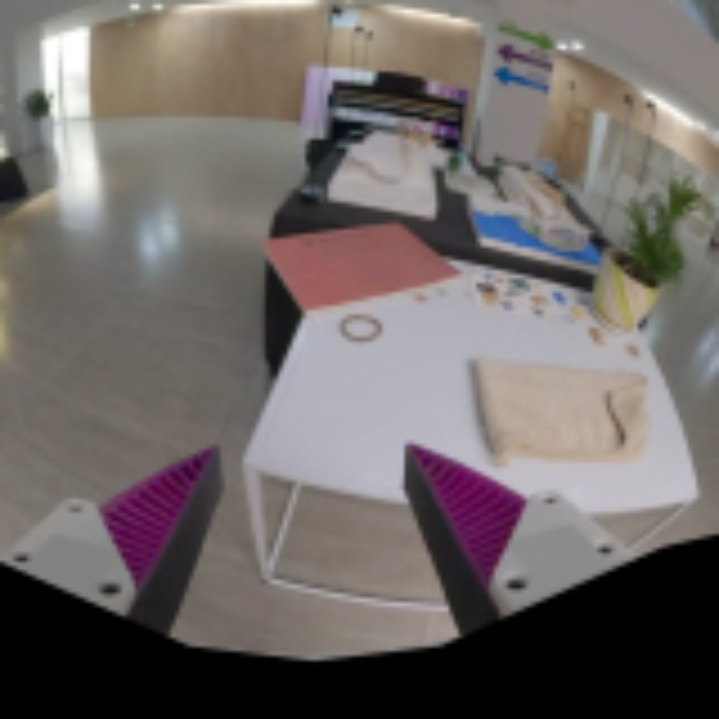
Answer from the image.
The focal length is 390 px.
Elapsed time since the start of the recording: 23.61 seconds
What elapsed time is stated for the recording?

23.61 seconds

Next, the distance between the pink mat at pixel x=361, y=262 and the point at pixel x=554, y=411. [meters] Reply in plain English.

Approximately 0.49 m.

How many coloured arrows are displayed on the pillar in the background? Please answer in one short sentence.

There are three coloured arrows on the pillar.

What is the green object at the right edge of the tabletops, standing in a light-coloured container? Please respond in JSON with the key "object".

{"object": "potted plant"}

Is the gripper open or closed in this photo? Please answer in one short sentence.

The gripper is open.

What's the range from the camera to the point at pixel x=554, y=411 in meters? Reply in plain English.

Estimated at 0.57 m.

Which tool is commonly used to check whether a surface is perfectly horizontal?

A spirit level

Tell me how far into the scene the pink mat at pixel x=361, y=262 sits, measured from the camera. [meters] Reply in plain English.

Close to 0.82 m.

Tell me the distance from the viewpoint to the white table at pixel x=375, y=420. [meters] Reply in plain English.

It's 0.54 m away.

